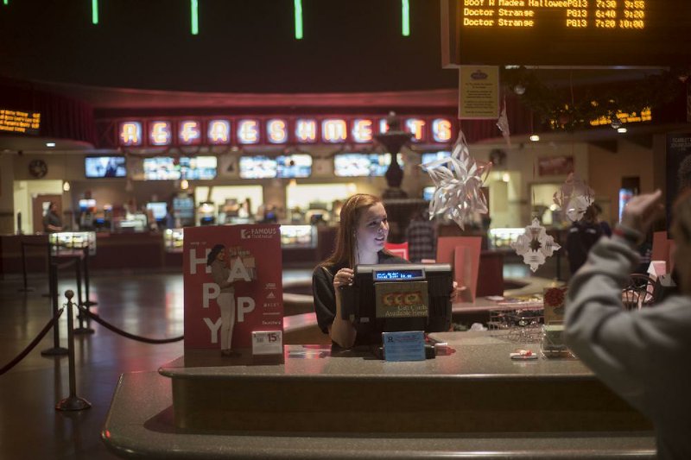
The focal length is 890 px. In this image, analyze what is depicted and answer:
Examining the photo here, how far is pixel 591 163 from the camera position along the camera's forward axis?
22.1 metres

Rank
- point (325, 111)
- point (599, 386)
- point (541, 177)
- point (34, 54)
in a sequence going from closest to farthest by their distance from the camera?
point (599, 386) → point (34, 54) → point (325, 111) → point (541, 177)

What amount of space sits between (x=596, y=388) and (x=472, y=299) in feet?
12.4

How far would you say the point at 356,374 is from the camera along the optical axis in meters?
3.61

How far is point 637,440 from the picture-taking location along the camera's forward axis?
11.7 ft

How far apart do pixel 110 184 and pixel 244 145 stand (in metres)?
5.23

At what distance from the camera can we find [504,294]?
884 centimetres

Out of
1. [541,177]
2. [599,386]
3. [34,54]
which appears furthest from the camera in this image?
[541,177]

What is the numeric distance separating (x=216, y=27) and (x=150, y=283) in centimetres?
532

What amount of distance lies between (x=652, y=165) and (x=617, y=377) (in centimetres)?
1888

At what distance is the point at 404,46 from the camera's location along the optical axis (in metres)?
15.9

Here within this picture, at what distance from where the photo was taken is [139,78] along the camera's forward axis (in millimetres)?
15430

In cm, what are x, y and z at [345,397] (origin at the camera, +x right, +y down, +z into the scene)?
(0, 69, 367)

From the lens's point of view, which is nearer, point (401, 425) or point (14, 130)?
point (401, 425)

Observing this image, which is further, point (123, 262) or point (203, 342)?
point (123, 262)

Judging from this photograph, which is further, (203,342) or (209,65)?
(209,65)

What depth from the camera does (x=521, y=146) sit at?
20578 mm

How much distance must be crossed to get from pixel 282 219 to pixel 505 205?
612 cm

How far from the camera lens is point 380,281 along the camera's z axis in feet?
12.6

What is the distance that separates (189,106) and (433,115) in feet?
16.9

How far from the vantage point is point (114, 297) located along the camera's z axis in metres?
15.1

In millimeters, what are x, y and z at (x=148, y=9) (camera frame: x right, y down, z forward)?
(-3338, -3756, 15164)

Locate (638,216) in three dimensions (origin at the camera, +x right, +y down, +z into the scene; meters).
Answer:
(0.68, -0.03, 2.07)
